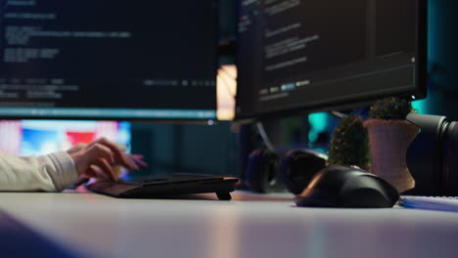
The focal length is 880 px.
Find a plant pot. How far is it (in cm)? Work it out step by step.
Location: (391, 150)
Edges: (386, 120), (399, 192)
Size in the image = sqrt((399 - 386)^2 + (192 - 120)^2) = 73 px
Actual size: about 9.7 cm
Depth = focal length * actual size / size in the image = 880 * 9.7 / 73 = 116.9 cm
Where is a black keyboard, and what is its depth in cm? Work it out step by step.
Location: (165, 187)
Edges: (87, 187), (234, 185)
Size in the image = sqrt((234 - 87)^2 + (187 - 185)^2) = 147 px
Actual size: about 20.6 cm
Depth = focal length * actual size / size in the image = 880 * 20.6 / 147 = 123.3 cm
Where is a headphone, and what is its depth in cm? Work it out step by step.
Location: (282, 169)
Edges: (245, 175), (325, 163)
Size in the image = sqrt((325 - 245)^2 + (175 - 163)^2) = 81 px
Actual size: about 13.5 cm
Depth = focal length * actual size / size in the image = 880 * 13.5 / 81 = 146.7 cm
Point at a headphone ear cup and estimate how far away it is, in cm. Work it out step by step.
Location: (300, 168)
Edges: (285, 185), (317, 151)
Size in the image = sqrt((317 - 285)^2 + (185 - 151)^2) = 47 px
Actual size: about 7.6 cm
Depth = focal length * actual size / size in the image = 880 * 7.6 / 47 = 142.3 cm
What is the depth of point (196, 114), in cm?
180.5
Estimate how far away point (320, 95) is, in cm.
142.8
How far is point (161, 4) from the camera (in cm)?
183.5
